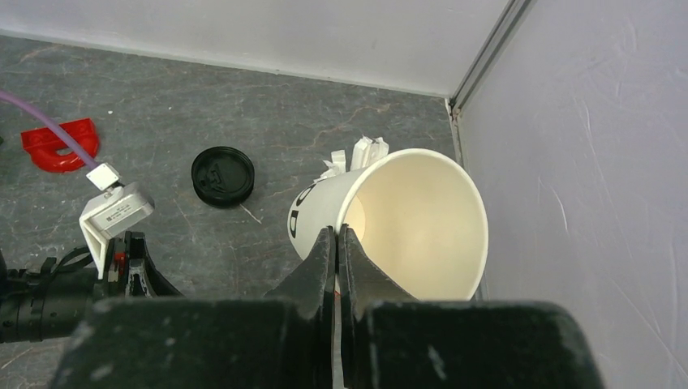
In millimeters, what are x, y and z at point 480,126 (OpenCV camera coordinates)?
(269, -134, 680)

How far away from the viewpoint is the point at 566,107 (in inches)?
17.97

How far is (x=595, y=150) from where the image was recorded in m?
0.404

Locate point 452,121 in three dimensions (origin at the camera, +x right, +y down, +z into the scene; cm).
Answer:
(23.0, -15.4, 73.1)

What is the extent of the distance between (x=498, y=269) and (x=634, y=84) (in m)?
0.311

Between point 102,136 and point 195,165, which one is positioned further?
point 102,136

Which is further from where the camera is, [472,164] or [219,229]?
[472,164]

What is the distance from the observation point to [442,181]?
174 mm

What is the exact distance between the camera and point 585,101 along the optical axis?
0.427 meters

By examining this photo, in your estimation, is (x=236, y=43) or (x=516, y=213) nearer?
(x=516, y=213)

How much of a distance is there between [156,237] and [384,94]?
19.84 inches

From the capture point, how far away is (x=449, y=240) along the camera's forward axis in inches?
7.32

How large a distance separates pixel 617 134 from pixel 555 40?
0.193m

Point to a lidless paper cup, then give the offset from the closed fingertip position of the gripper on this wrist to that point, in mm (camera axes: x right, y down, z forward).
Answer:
(414, 219), offset (43, -3, 52)

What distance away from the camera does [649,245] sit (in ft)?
1.080

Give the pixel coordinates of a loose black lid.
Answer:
[224, 175]

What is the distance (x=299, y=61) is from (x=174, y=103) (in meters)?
0.257

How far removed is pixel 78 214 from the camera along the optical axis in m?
0.520

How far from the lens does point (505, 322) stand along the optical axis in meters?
0.033
